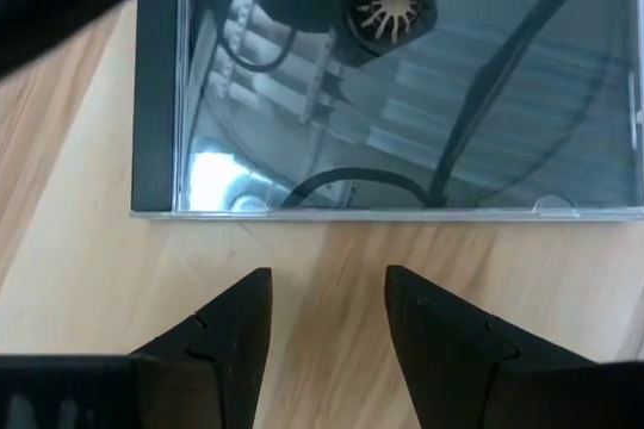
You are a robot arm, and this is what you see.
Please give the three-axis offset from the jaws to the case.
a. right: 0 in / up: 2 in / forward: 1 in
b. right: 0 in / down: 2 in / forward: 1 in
a.
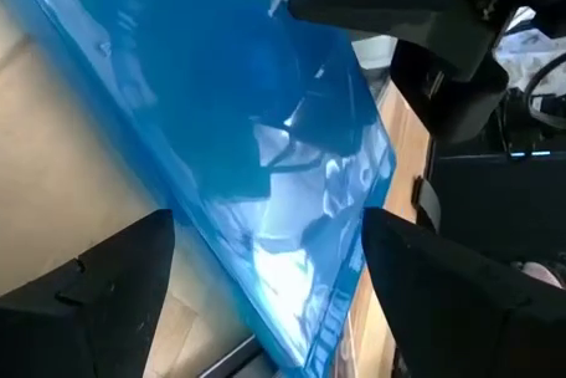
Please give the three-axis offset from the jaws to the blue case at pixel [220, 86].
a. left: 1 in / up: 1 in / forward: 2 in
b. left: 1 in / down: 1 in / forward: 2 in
a.
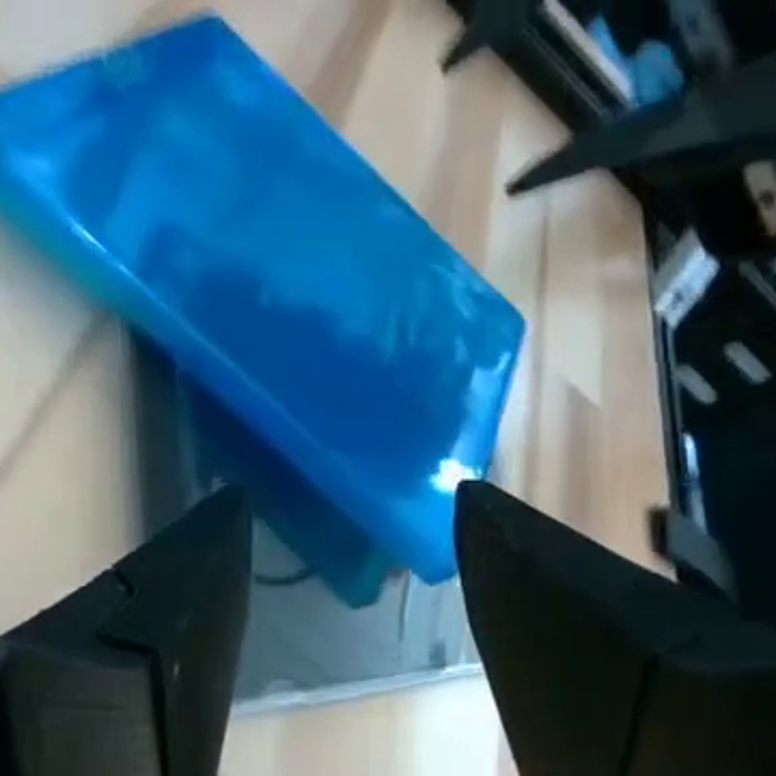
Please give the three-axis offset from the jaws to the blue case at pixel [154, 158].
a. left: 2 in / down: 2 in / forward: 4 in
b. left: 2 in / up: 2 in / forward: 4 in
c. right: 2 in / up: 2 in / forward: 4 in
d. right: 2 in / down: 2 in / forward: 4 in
b.
